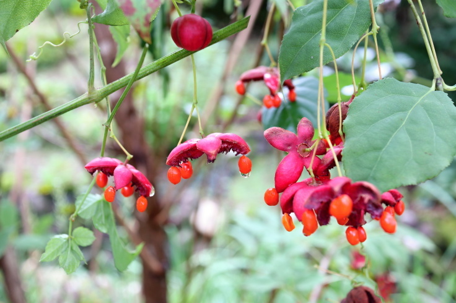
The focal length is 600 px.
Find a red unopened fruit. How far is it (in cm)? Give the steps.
Pixel: (191, 32)
Opposite edges: (171, 27), (211, 37)
Span in pixels = √((211 − 171)² + (37 − 27)²) = 41 px
True span ≈ 1.2 cm
Depth = focal length × true span ÷ span in pixels = 600 × 1.2 ÷ 41 = 17.6 cm
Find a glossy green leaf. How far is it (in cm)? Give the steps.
Pixel: (119, 245)
Opposite edges: (106, 202), (127, 266)
Span in pixels = √((127 − 106)² + (266 − 202)²) = 67 px
True span ≈ 2.3 cm
Depth = focal length × true span ÷ span in pixels = 600 × 2.3 ÷ 67 = 20.6 cm
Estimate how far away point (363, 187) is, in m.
0.145
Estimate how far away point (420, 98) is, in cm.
16.1
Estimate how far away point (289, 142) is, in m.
0.173
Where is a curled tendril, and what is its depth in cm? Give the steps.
Pixel: (54, 45)
Opposite edges: (25, 61), (87, 22)
Span in pixels = √((87 − 25)² + (61 − 22)²) = 73 px
True span ≈ 2.5 cm
Depth = focal length × true span ÷ span in pixels = 600 × 2.5 ÷ 73 = 20.5 cm
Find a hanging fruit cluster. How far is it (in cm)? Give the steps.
Pixel: (323, 187)
Opposite edges: (265, 132), (394, 232)
Span in pixels = √((394 − 265)² + (232 − 132)²) = 163 px
True span ≈ 4.4 cm
Depth = focal length × true span ÷ span in pixels = 600 × 4.4 ÷ 163 = 16.2 cm
